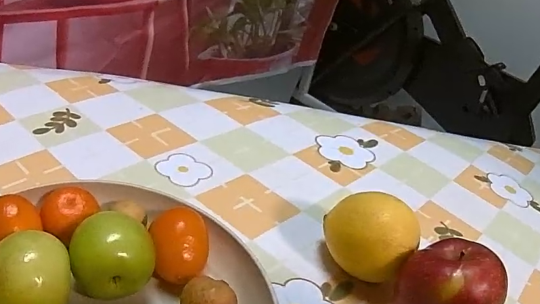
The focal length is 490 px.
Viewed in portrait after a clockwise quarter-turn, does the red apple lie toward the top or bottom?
Bottom
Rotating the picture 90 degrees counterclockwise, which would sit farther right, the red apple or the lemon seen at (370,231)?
The red apple
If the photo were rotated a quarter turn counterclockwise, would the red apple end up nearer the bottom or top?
Top
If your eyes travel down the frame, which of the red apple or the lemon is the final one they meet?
The red apple
